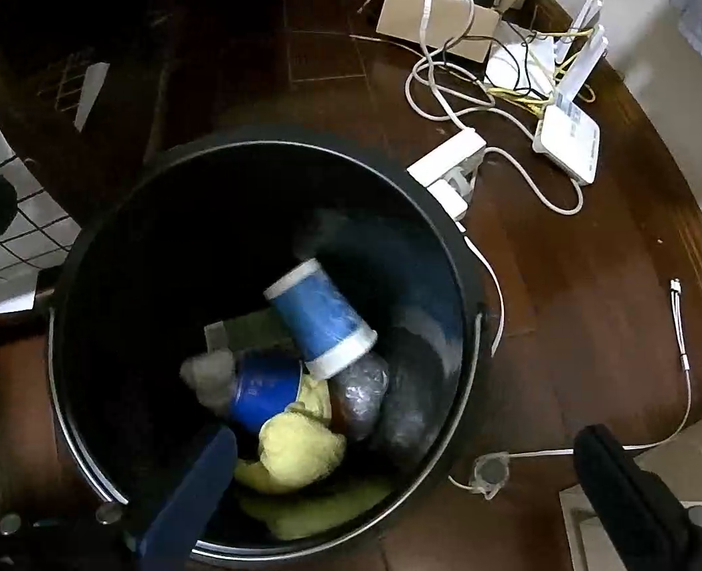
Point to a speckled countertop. can't see any speckled countertop
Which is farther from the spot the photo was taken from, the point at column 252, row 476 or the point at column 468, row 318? point at column 252, row 476
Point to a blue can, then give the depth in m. column 263, row 391, 0.313 m
